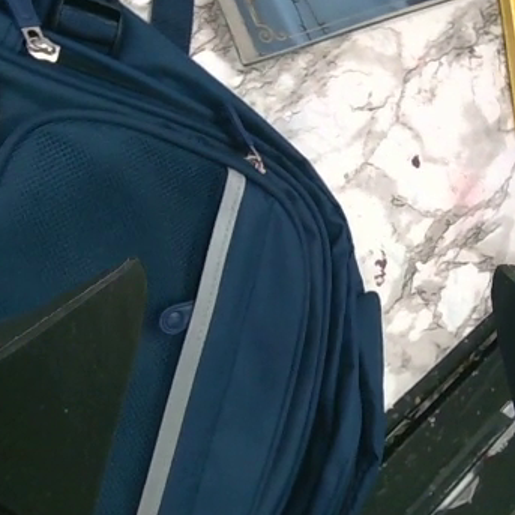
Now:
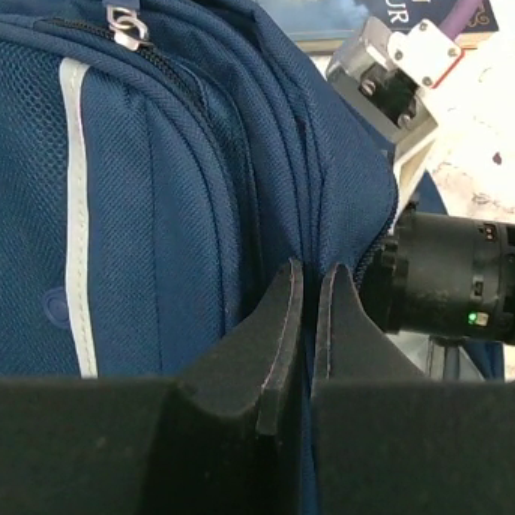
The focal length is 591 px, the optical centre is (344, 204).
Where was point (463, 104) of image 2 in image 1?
[389, 104]
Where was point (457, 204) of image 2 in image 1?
[376, 207]
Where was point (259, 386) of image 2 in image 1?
on the gripper
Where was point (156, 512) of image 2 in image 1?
on the gripper
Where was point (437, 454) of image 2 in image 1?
on the gripper
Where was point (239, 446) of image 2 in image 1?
on the gripper
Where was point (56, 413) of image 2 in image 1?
on the gripper
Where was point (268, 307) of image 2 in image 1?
on the gripper
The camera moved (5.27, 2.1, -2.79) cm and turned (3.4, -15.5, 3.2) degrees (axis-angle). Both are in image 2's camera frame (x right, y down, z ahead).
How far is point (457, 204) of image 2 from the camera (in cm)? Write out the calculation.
In image 1: (376, 207)
Lens distortion: small
With the camera's turn undone = (376, 207) rotated by (-3.4, 15.5, -3.2) degrees = (544, 237)
Parallax in x = 544 - 457 = 87 px
Pixels from centre = 544 - 344 = 200 px
Depth = (focal length · move right - pixels from centre · move ahead) / parallax = (591 · 5.27 - 200 · (-2.79)) / 87 = (3114.57 - (-558)) / 87 = 3672.57 / 87 = 42.2 cm
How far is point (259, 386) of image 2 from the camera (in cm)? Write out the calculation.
In image 1: it moves with the camera, so can't triangulate
Depth ≈ 7.5 cm
